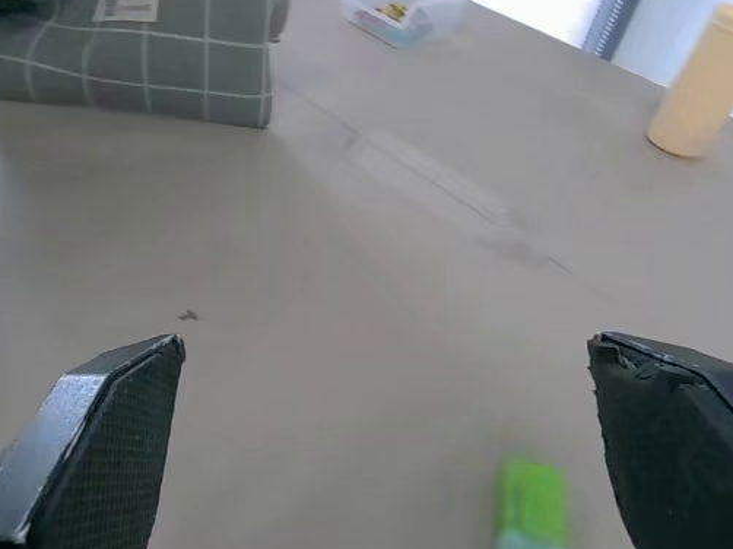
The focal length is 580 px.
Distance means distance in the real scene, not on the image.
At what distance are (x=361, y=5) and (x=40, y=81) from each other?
0.351 metres

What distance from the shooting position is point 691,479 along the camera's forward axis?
7.2cm

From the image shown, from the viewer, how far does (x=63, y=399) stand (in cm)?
6.9

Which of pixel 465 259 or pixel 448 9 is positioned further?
pixel 448 9

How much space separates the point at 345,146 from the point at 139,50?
0.155 meters

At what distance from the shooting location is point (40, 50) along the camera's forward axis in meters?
0.373

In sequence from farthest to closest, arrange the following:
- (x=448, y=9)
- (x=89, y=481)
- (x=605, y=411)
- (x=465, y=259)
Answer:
1. (x=448, y=9)
2. (x=465, y=259)
3. (x=605, y=411)
4. (x=89, y=481)

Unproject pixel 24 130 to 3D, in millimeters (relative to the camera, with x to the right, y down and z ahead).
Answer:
(-225, -95, 368)

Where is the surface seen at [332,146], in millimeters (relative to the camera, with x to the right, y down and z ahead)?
(-25, -94, 429)

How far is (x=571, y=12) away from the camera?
874 millimetres

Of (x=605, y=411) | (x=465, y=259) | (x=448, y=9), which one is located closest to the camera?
(x=605, y=411)

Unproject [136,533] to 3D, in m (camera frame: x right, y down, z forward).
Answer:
(-0.031, 0.035, 0.075)

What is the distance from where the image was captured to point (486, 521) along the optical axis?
0.735ft

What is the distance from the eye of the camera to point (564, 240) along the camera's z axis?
1.293ft

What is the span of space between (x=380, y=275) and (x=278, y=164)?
12.2cm

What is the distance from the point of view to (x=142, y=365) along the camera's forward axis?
8.3cm

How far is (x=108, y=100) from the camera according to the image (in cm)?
39.6

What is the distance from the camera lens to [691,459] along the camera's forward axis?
72mm

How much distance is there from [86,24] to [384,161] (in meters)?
0.220

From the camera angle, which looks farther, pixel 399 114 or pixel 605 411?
pixel 399 114

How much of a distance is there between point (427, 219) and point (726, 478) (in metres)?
0.322

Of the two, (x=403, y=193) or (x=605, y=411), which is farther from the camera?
(x=403, y=193)

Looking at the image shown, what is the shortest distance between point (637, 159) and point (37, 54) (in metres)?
0.474
